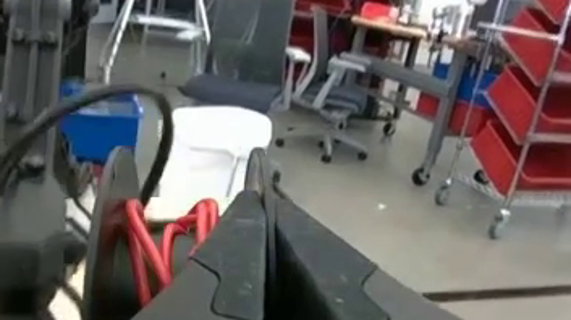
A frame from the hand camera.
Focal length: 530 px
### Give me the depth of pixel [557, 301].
That's 2.6 metres.

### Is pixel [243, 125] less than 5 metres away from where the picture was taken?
Yes

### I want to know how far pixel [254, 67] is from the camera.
It's about 3.2 metres away.

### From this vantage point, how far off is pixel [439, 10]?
I'd say 3.5 metres.

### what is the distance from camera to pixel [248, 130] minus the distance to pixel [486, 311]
That's about -0.4 metres.

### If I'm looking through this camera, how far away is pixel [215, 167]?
It's 1.9 metres away.

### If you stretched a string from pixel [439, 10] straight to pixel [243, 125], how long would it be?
Somewhere around 2.1 metres.

